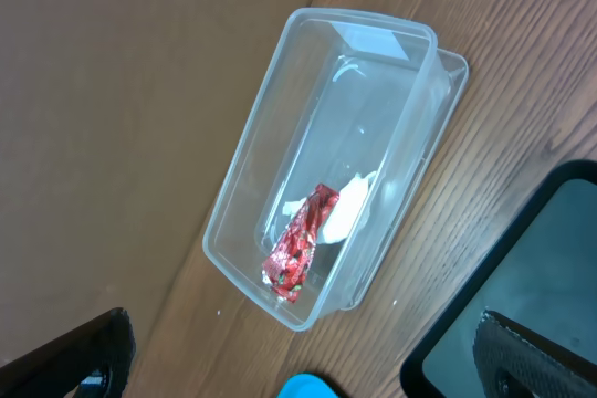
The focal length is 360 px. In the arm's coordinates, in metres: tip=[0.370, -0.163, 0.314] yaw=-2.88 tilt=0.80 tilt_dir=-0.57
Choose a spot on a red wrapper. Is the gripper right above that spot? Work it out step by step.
Red wrapper: pixel (296, 249)
Spot straight below the gripper: (485, 268)
Gap right in the image ~ -0.186 m
Gap up in the image ~ 0.016 m
Image right, in the arm's axes = (cos(yaw), sin(yaw)) = (cos(-2.88), sin(-2.88)) = (-0.966, -0.259)
Image up, in the arm's axes = (-sin(yaw), cos(yaw)) = (0.259, -0.966)
Move = gap right * image right + gap up * image up = -0.186 * (-0.966, -0.259) + 0.016 * (0.259, -0.966) = (0.184, 0.033) m
Goal = tip + move = (0.370, -0.163) + (0.184, 0.033) = (0.554, -0.130) m
Distance to move = sqrt(0.184**2 + 0.033**2) = 0.187 m
Lined up (within 0.02 m)? 0.187 >= 0.02, so no
